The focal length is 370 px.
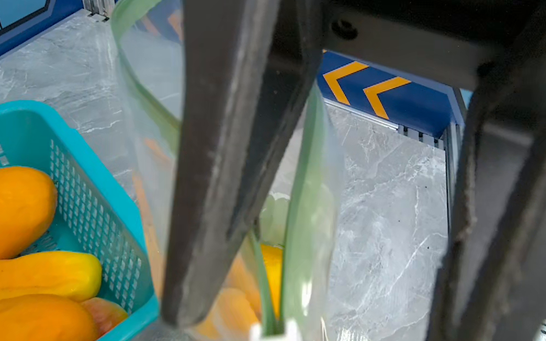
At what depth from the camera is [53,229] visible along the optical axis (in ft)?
1.361

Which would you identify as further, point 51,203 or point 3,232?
point 51,203

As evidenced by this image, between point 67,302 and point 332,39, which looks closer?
point 332,39

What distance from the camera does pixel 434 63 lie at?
0.305 ft

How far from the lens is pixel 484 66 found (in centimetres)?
8.7

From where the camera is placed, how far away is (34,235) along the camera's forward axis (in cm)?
37.2

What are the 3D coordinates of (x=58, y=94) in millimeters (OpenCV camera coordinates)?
(-307, -104, 556)

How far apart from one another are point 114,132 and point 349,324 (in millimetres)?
386

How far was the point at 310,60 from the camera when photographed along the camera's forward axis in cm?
9.5

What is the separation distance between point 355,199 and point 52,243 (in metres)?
0.367

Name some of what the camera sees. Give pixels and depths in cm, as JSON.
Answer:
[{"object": "teal basket", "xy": [103, 203], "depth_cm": 33.7}]

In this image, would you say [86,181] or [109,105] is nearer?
[86,181]

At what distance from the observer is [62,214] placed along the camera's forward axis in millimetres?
417

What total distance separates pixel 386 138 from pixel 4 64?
603mm

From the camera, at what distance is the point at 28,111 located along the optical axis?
15.05 inches

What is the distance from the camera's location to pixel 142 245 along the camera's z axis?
1.012 ft

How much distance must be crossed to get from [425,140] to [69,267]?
57.0 cm

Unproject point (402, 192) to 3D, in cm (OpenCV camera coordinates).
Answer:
(19.7, 3.1, 54.6)
